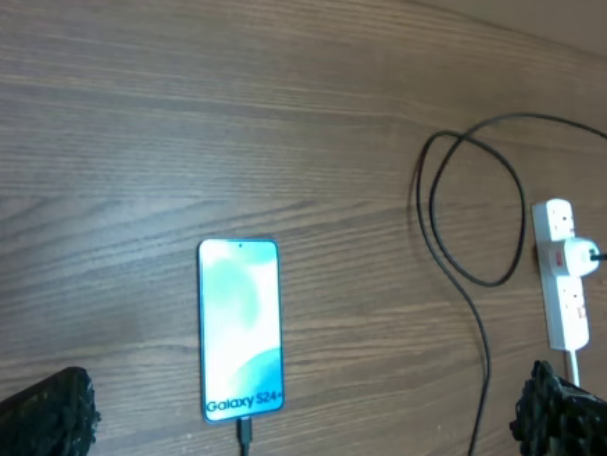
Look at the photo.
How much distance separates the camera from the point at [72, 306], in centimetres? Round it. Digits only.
36
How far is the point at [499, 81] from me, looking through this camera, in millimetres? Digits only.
628
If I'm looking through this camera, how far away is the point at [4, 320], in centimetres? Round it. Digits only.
34
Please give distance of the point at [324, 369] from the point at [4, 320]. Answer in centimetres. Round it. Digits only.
28
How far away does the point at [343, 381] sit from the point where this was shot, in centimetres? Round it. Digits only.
46
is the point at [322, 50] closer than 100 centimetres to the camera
yes
